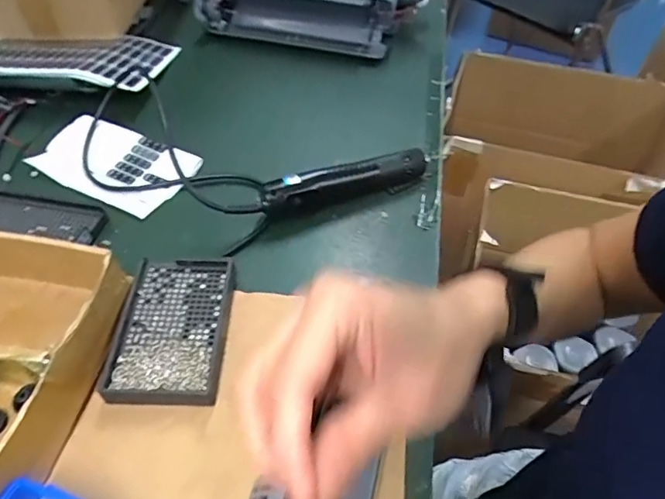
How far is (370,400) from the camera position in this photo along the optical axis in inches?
7.61

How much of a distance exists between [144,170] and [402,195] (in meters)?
0.310

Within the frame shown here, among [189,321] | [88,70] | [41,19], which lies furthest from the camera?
[41,19]

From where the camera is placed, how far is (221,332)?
42.4 centimetres

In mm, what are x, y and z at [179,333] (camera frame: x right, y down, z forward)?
(-133, 73, 419)

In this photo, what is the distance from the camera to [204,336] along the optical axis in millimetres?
418

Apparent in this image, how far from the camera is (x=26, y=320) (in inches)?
17.95

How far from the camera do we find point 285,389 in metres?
0.178

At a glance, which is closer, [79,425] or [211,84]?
[79,425]

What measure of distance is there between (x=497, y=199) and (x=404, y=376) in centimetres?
77.2

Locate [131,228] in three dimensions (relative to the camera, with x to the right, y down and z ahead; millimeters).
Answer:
(-219, -23, 526)

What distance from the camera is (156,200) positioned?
0.545 meters

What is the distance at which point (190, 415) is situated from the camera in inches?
15.27

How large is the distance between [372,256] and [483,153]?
60.8cm

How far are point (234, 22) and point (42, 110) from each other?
1.134 ft

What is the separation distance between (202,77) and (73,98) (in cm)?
33.1

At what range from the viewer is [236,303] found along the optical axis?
451 mm

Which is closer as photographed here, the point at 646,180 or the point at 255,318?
the point at 255,318

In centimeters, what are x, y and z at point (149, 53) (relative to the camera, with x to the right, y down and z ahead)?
(-27.3, -29.2, 72.1)

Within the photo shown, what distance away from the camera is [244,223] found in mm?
540

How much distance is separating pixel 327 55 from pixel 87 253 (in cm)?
55.7

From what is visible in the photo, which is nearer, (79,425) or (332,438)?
(332,438)

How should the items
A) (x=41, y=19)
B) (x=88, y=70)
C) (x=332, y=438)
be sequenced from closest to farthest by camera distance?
(x=332, y=438), (x=88, y=70), (x=41, y=19)
